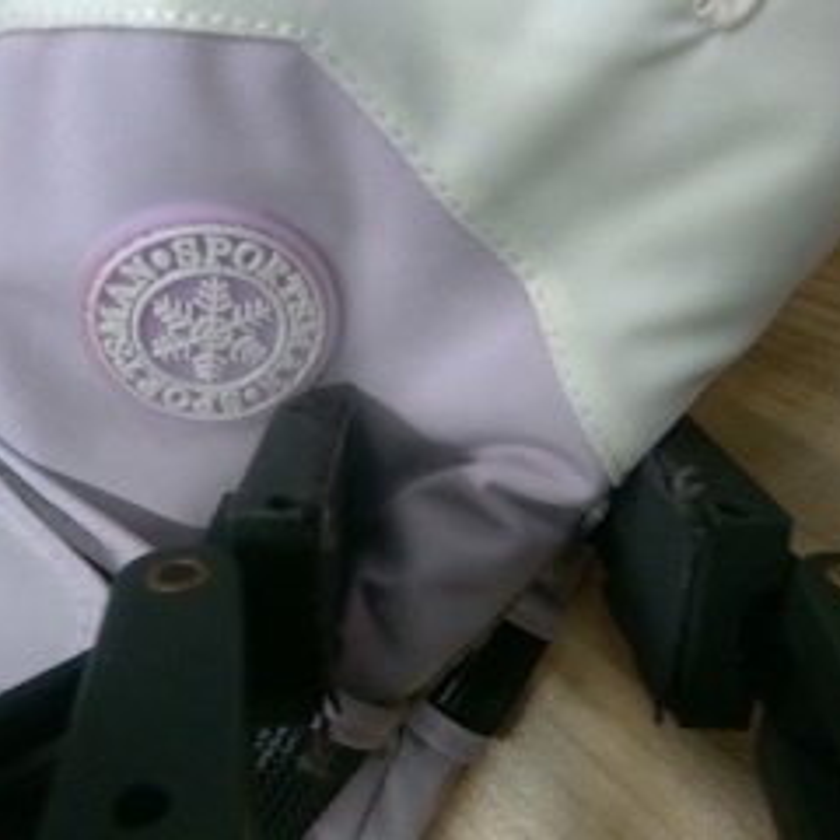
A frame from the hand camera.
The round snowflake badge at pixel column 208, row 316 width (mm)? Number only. 29
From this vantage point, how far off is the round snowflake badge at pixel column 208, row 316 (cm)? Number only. 8.8
